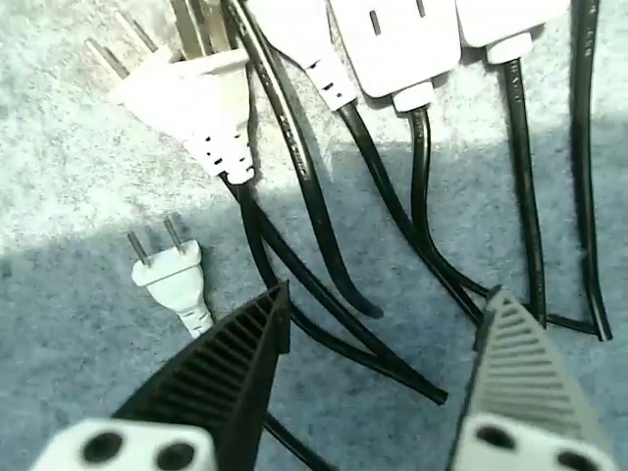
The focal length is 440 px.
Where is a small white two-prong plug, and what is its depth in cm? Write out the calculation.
Position in the image: (171, 274)
Endpoints: (137, 285), (202, 274)
Apparent span = √((202 − 137)² + (285 − 274)²) = 66 px
Actual span ≈ 2.2 cm
Depth = focal length × actual span / apparent span = 440 × 2.2 / 66 = 14.7 cm
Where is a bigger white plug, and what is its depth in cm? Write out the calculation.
Position in the image: (402, 43)
Endpoints: (348, 55), (459, 55)
Apparent span = 459 − 348 = 111 px
Actual span ≈ 3.0 cm
Depth = focal length × actual span / apparent span = 440 × 3.0 / 111 = 11.9 cm
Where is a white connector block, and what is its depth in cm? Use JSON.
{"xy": [497, 25], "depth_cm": 11.6}
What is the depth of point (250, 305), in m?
0.118
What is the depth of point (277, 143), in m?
0.147
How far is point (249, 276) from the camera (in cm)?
16.7
